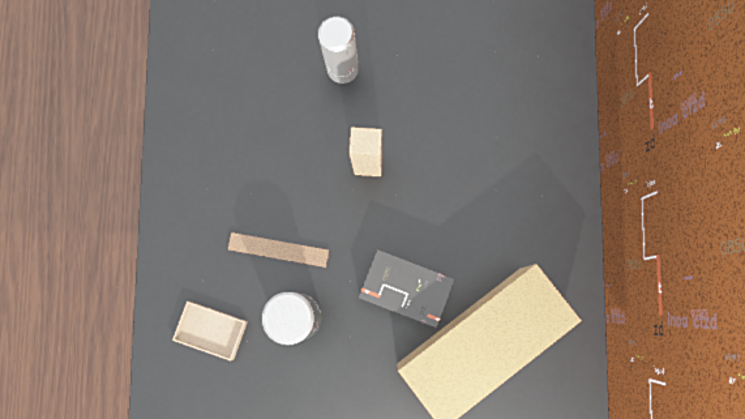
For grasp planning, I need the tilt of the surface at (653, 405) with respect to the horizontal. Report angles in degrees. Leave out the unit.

90

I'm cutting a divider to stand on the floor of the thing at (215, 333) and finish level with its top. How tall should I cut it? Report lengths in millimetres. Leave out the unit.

16

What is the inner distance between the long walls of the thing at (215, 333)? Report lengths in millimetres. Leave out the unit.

60

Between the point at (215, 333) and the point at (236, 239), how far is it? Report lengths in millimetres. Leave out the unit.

154

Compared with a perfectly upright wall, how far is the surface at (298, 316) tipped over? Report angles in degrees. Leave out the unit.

90

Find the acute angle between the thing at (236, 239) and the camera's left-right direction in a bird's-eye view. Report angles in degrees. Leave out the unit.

10

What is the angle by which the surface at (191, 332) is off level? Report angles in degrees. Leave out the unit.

0

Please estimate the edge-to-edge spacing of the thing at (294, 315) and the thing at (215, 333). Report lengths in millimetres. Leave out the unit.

46

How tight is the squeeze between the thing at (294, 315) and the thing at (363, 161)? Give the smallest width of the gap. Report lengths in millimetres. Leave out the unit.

212

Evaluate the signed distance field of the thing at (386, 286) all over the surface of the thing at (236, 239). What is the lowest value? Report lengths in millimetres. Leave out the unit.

70

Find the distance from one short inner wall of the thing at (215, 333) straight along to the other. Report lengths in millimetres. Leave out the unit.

93

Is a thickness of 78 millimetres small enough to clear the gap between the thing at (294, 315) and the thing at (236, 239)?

No.

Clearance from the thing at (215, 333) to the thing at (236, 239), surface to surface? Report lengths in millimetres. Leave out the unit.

99

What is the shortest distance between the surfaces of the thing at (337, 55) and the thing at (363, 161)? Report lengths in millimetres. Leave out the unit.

119

